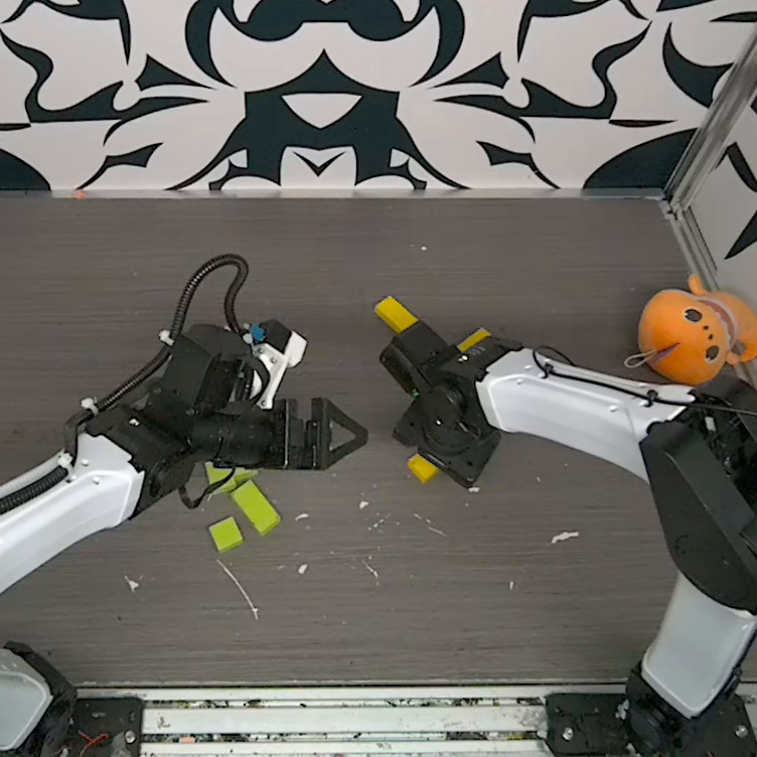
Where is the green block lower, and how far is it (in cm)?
(249, 498), 90.2 cm
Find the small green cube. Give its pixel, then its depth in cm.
(224, 532), 88.0 cm
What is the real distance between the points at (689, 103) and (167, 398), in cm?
93.0
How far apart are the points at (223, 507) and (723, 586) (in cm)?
54.9
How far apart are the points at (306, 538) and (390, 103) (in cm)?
63.7
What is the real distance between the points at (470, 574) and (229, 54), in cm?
74.1
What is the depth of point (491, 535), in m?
0.889
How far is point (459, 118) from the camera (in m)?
1.163
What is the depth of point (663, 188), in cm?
127.2
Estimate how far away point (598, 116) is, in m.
1.165
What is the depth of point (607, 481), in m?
0.930
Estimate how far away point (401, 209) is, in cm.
121.8
